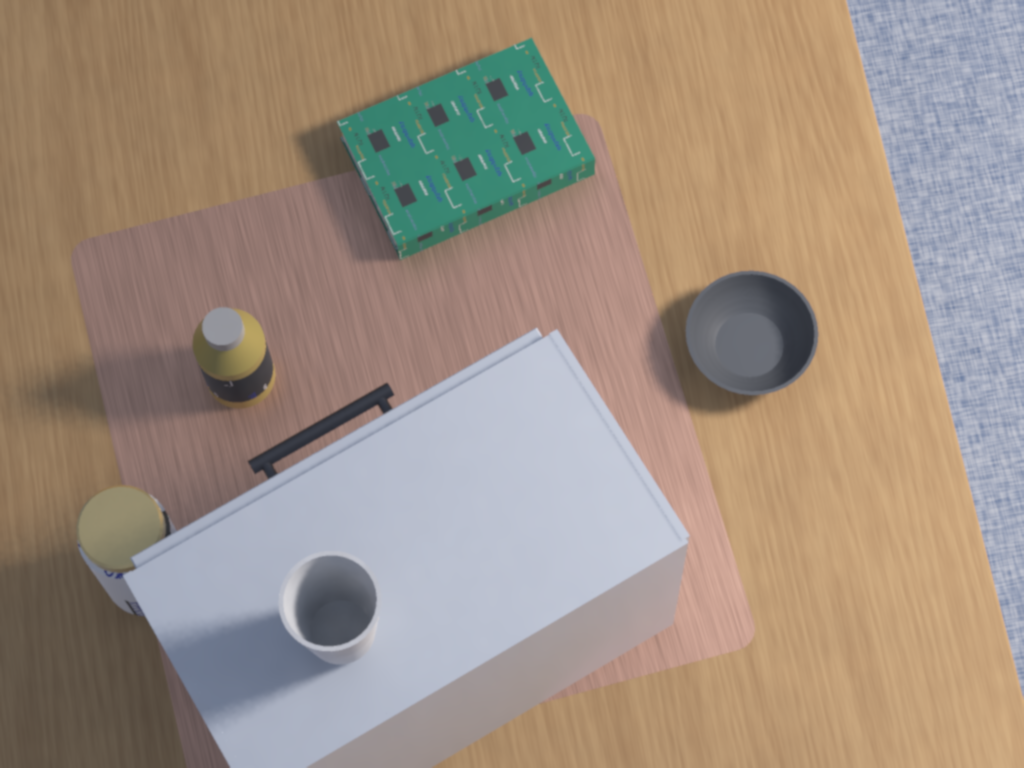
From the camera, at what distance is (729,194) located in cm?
200.2

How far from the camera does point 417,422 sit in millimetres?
1697

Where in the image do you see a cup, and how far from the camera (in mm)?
[331,605], 1652 mm

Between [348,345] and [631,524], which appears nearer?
[631,524]

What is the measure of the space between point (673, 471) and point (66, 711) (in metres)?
0.495

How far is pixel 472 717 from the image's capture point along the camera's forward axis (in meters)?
1.779

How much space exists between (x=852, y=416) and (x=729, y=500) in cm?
11.8

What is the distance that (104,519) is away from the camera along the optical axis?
70.02 inches

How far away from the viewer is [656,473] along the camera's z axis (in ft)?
6.323

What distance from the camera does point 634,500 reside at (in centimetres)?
167.6

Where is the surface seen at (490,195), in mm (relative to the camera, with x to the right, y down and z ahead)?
(-17, -149, 1970)

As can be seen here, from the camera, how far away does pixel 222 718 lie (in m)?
1.633

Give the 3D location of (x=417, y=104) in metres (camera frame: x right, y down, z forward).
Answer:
(-0.076, -0.223, 1.996)

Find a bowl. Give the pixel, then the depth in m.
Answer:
(752,332), 1.959 m

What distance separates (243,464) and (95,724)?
0.228m

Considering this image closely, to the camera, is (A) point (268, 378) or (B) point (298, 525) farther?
(A) point (268, 378)

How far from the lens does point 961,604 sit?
1.890 m

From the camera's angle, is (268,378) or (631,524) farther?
(268,378)

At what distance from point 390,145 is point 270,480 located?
15.47 inches
